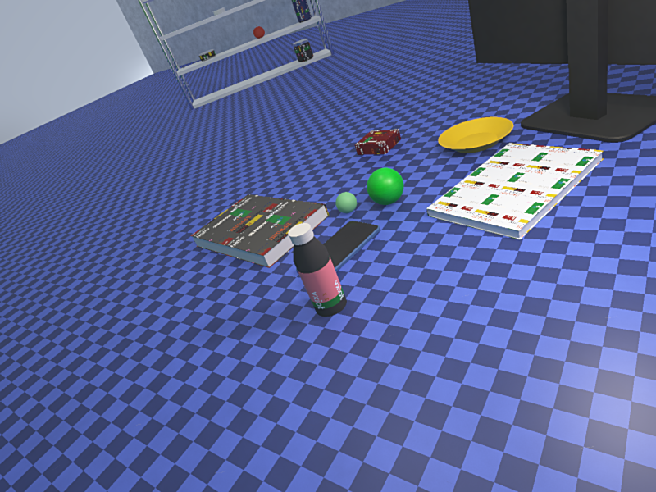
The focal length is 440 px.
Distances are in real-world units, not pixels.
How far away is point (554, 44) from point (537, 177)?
0.313 metres

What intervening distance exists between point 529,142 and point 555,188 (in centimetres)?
21.3

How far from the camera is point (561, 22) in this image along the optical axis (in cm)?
78.9

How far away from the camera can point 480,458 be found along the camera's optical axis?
1.256 feet

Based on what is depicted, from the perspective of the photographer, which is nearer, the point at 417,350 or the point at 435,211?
the point at 417,350

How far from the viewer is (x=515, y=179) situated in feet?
2.322

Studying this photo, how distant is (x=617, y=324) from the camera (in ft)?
1.471

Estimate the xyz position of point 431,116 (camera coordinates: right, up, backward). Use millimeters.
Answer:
(261, 324, -1103)

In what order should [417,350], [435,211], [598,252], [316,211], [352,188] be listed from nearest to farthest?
[417,350]
[598,252]
[435,211]
[316,211]
[352,188]

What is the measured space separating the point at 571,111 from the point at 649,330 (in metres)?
0.542

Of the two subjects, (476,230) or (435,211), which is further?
(435,211)

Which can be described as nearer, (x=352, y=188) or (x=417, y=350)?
(x=417, y=350)

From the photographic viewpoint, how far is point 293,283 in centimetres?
69.5

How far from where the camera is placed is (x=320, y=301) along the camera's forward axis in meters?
0.588

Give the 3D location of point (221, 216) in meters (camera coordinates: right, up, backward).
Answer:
(-0.227, 0.064, -0.939)

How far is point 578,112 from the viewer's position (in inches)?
32.26

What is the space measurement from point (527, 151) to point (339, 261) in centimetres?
39.2

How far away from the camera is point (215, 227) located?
0.901 metres

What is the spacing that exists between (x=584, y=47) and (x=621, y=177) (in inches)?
10.13

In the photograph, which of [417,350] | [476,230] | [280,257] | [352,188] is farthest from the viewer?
[352,188]

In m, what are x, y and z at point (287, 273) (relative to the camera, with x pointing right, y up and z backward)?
(-0.067, -0.045, -0.724)

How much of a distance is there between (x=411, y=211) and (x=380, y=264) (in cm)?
14.5

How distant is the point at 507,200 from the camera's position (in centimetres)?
66.6
